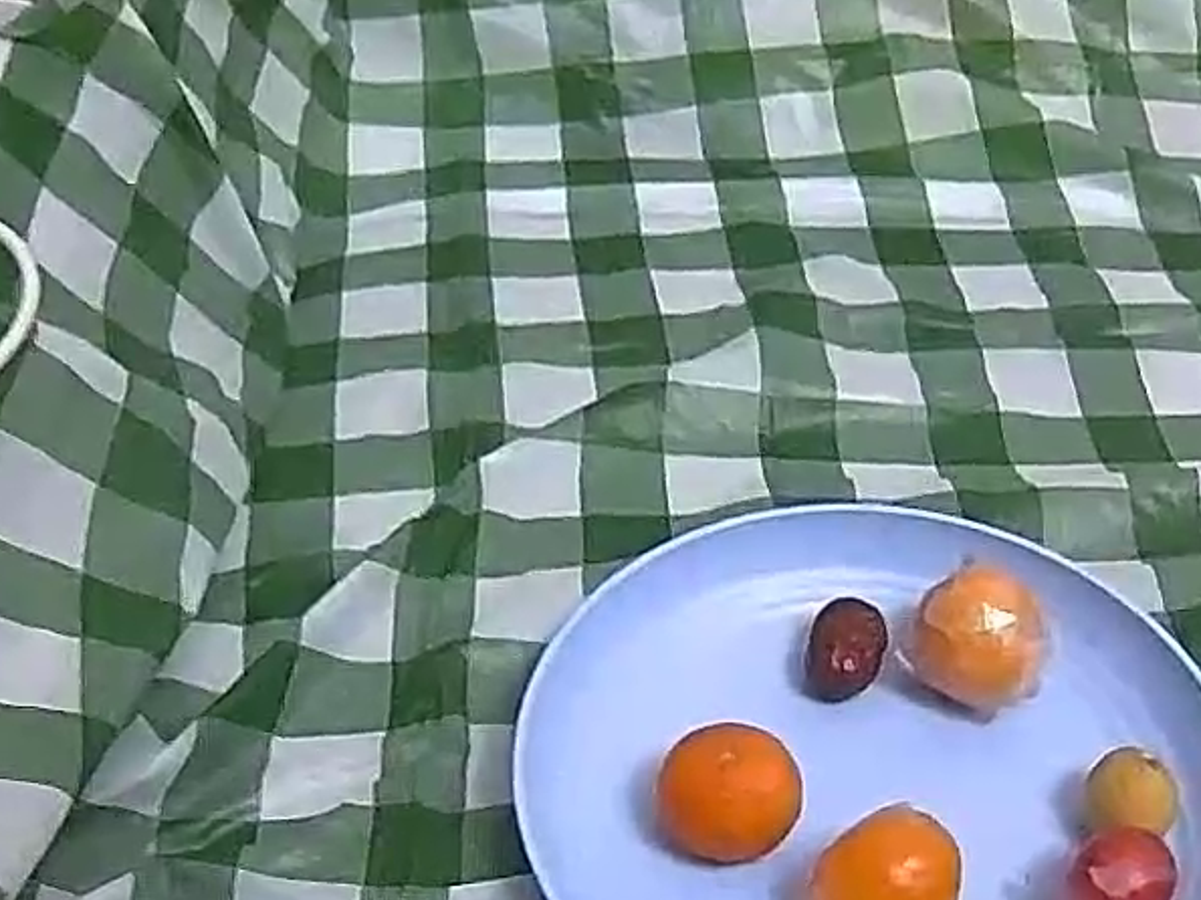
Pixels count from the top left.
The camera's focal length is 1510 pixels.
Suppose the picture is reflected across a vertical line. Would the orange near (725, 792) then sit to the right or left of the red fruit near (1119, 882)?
Right.

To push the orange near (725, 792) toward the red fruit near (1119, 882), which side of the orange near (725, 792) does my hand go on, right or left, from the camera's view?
Left.

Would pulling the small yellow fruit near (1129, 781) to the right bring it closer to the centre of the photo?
No.

